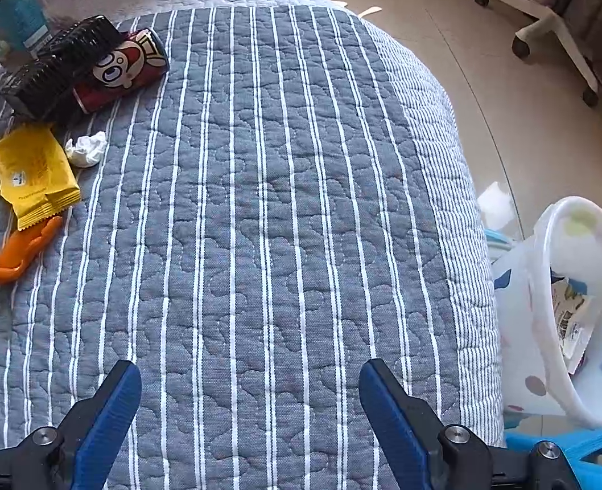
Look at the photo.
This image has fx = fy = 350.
**Between the point at (187, 95) and the yellow wrapper at (36, 172), which is nearer the lens? Answer in JSON.**
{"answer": "yellow wrapper at (36, 172)"}

**What is the direct line distance between the red can at (120, 69) and the small white wad at (86, 149)? Measure in metres. Answer in JSON.**
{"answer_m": 0.08}

**What's the spatial distance between the yellow wrapper at (36, 172) and the point at (441, 293)? Measure in metres. Answer in JSON.**
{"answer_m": 0.33}

**Give me the range from the camera to the small white wad at (86, 149). Measure in metres. Answer in JSON.**
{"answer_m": 0.24}

